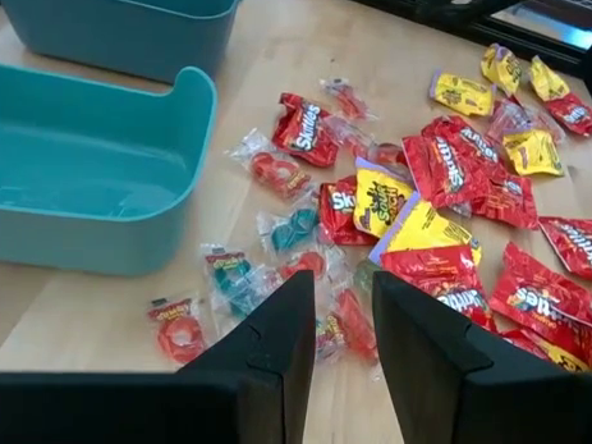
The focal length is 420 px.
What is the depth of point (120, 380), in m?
0.035
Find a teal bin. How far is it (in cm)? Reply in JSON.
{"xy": [50, 160], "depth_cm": 30.5}
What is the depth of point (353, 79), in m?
0.483
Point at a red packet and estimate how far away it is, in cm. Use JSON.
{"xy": [579, 238], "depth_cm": 38.1}
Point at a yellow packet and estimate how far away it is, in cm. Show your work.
Location: (457, 92)
Edge pixels: (431, 85), (492, 105)
Size in pixels = √((492 − 431)² + (105 − 85)²) = 64 px
Real size ≈ 7.9 cm
Distance = focal length × real size ÷ size in pixels = 420 × 7.9 ÷ 64 = 51.8 cm
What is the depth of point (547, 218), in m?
0.403
